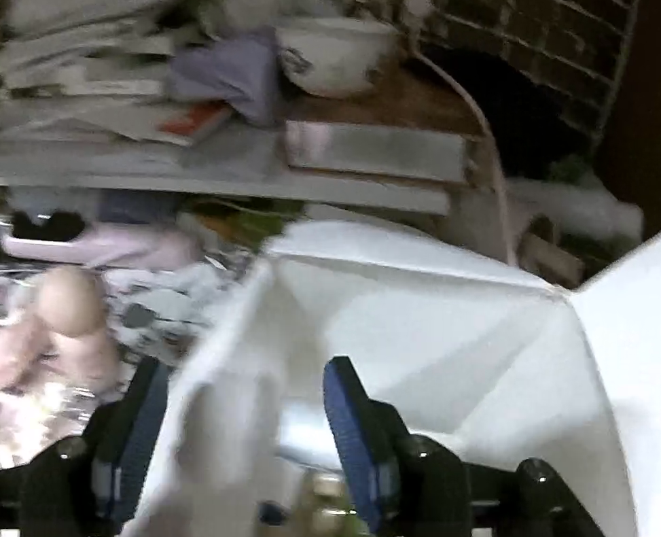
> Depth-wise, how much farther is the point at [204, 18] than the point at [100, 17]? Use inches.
Roughly 3.9 inches.
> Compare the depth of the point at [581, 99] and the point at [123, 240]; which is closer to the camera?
The point at [123, 240].
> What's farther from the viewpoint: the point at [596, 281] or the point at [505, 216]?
The point at [505, 216].
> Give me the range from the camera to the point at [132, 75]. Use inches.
Roughly 13.0 inches.
